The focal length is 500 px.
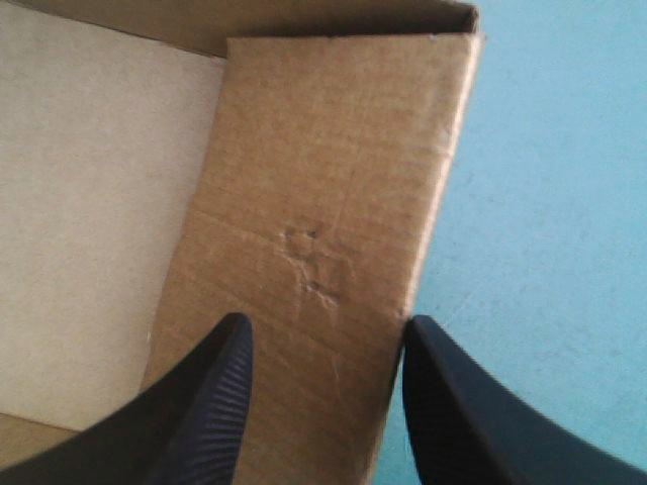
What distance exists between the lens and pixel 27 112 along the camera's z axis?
22.1cm

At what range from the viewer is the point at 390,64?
131mm

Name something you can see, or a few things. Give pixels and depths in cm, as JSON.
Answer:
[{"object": "tray floor", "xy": [92, 202], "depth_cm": 22.1}]

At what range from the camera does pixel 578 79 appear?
0.224 metres

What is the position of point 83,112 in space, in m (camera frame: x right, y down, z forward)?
(-0.105, -0.047, 0.221)

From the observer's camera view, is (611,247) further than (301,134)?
Yes

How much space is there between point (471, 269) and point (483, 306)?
0.017 meters

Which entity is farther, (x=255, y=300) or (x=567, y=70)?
(x=567, y=70)

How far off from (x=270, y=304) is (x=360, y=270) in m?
0.036

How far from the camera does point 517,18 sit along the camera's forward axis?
22.4 centimetres

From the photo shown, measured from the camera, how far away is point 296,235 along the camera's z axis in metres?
0.148

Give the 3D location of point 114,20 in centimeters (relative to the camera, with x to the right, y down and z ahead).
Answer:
(-8.6, -8.2, 20.9)

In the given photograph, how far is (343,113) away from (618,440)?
0.644 feet

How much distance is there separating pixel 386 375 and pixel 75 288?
0.160m

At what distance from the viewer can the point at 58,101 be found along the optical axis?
221 mm

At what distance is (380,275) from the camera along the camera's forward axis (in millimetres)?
127

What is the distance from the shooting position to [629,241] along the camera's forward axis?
22.3cm

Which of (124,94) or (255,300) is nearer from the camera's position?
(255,300)
